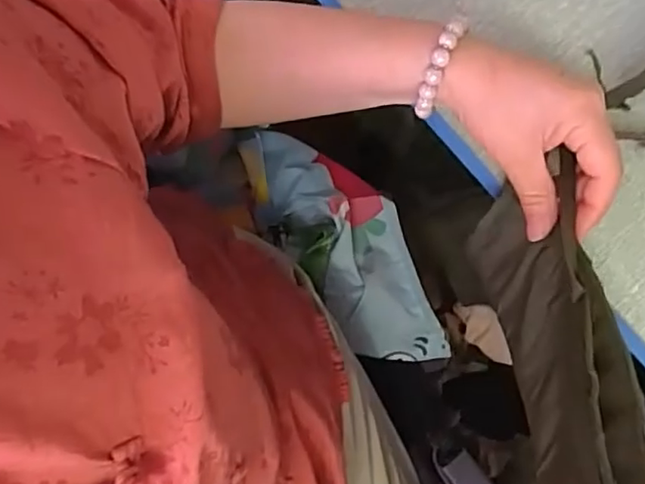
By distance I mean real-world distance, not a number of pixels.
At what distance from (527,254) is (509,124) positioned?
78 mm

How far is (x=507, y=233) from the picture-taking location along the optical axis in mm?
373

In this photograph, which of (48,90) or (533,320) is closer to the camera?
(48,90)

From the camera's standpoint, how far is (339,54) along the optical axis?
13.89 inches

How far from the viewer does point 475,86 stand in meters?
0.331

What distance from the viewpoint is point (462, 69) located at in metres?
0.329

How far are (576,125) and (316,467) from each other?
287 millimetres

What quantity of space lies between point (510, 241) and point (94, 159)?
0.243m

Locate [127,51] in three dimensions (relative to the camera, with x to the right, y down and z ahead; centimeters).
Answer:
(-9.4, -9.2, 29.8)

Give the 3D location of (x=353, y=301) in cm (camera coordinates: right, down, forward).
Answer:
(3.3, 6.3, 64.2)

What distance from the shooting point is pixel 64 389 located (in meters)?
0.238

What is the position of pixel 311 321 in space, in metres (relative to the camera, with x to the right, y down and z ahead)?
(-0.008, 0.064, 0.495)

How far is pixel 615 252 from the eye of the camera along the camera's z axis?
378 millimetres

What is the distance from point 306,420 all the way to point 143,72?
25.4cm

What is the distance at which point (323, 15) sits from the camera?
1.201ft

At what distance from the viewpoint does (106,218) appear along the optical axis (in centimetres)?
25.6

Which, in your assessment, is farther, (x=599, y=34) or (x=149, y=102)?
(x=599, y=34)

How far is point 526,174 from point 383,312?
0.331 metres

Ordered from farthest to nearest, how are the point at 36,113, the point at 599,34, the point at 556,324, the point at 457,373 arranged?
the point at 457,373 → the point at 599,34 → the point at 556,324 → the point at 36,113

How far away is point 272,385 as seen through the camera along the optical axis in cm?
41.2

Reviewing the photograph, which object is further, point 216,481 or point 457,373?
point 457,373

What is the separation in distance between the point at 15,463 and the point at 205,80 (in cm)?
23.7

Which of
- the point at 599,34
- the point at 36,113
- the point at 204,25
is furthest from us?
the point at 599,34
